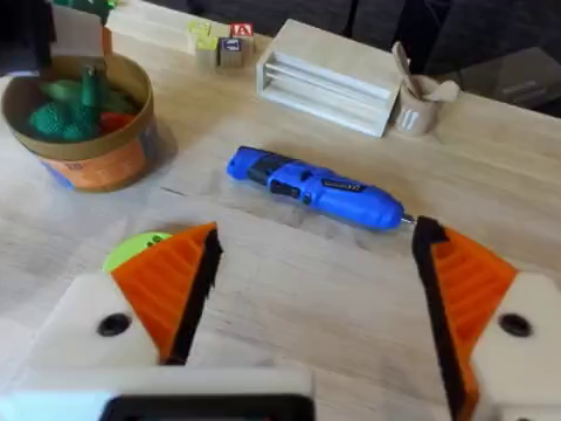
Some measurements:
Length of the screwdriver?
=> 208 mm
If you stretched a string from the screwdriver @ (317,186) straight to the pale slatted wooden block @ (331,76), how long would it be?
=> 173 mm
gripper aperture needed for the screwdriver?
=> 48 mm
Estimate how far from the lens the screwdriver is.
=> 472 mm
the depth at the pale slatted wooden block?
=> 560 mm
